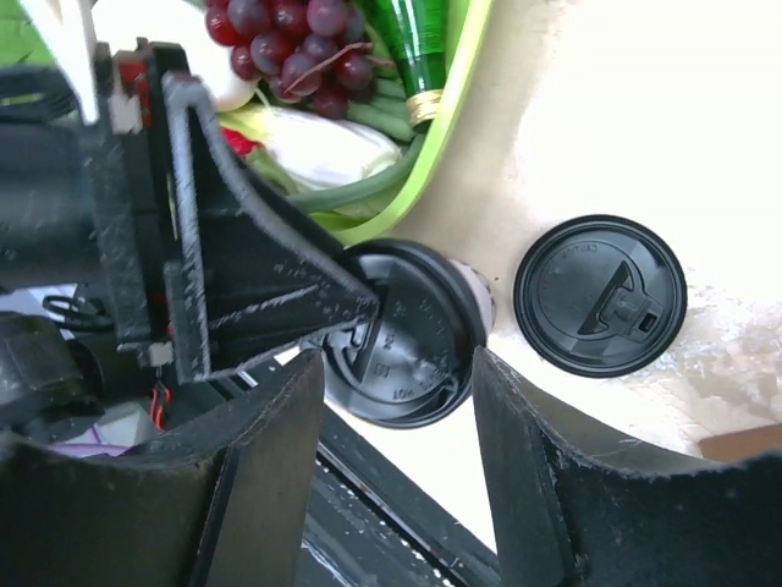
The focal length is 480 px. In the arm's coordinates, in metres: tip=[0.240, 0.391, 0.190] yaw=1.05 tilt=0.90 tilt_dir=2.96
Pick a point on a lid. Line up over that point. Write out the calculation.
Lid: pixel (601, 286)
Where the gripper would land: (451, 337)
Offset right in the picture: about 0.059 m
Offset up in the picture: about 0.020 m
Picture right, in the arm's axes = (cos(yaw), sin(yaw)) = (cos(1.05), sin(1.05)) = (0.498, 0.867)
Picture up, in the arm's axes = (-sin(yaw), cos(yaw)) = (-0.867, 0.498)
Move = offset right * picture right + offset up * picture up = 0.059 * (0.498, 0.867) + 0.020 * (-0.867, 0.498) = (0.012, 0.061) m
New position = tip + move = (0.240, 0.391) + (0.012, 0.061) = (0.252, 0.452) m
Distance to move = sqrt(0.012^2 + 0.061^2) = 0.062 m
Lined up before the move (within 0.02 m)? 0.062 >= 0.02, so no
